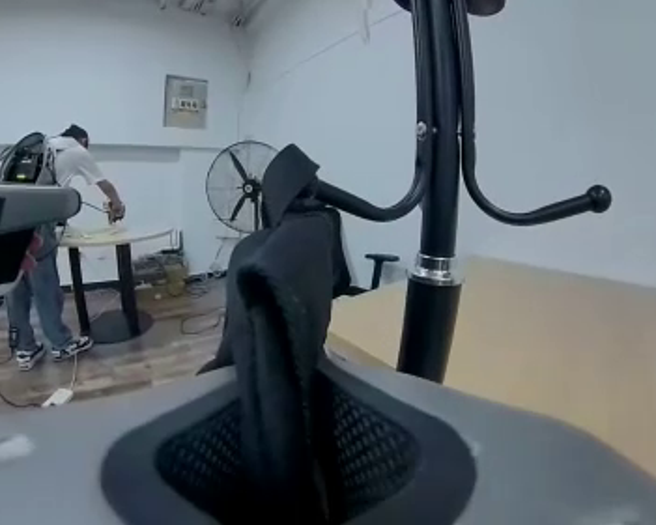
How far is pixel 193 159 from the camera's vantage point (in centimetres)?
252.1

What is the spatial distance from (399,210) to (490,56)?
4.494 feet

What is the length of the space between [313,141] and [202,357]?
5.533 ft

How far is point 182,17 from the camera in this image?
1.98m

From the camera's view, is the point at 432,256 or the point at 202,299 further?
the point at 202,299

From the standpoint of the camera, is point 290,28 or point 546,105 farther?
point 290,28

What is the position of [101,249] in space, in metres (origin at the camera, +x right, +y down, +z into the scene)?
(-2.170, -0.071, 2.226)

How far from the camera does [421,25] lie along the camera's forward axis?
0.19 m

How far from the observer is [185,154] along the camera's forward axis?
2.46m

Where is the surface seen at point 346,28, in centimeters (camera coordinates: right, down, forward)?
(16.5, -156.6, 153.4)

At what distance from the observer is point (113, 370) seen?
4.385 feet

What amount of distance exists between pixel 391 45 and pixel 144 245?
2.63 meters

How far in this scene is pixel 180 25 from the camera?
2.00 meters

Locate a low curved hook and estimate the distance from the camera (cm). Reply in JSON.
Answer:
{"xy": [342, 202], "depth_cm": 18.8}

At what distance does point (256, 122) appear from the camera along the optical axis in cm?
252.6

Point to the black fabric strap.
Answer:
(275,316)

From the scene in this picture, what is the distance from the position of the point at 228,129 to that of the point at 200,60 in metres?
0.80

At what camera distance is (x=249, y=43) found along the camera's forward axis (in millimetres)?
2430

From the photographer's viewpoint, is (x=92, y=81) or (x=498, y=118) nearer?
(x=498, y=118)
